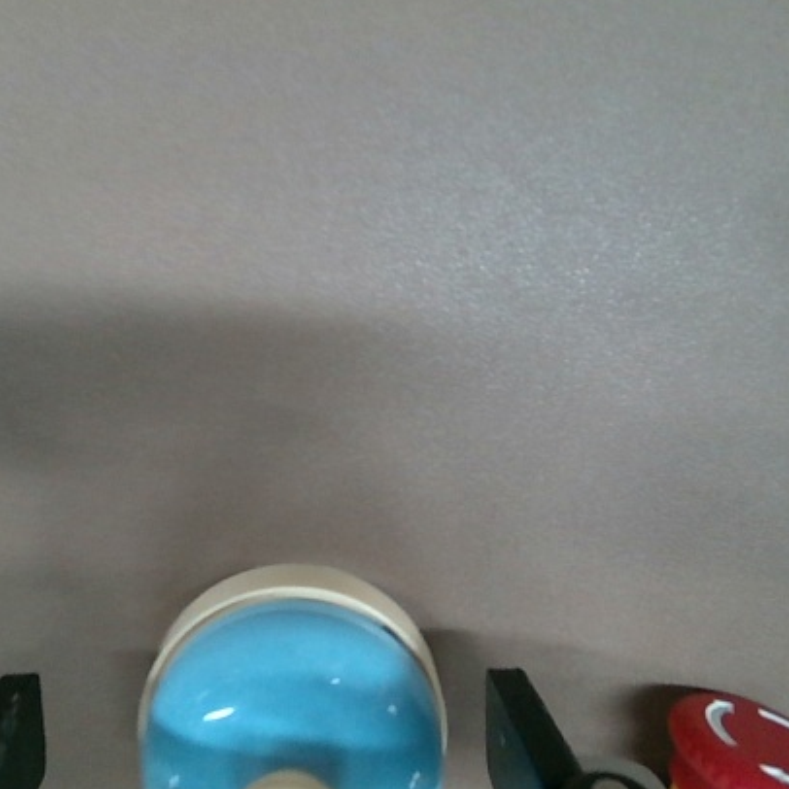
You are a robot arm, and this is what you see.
The gap between the jaw tips and the red button is about 9.7 centimeters.
The gap between the jaw tips and the blue bell is about 3.9 centimeters.
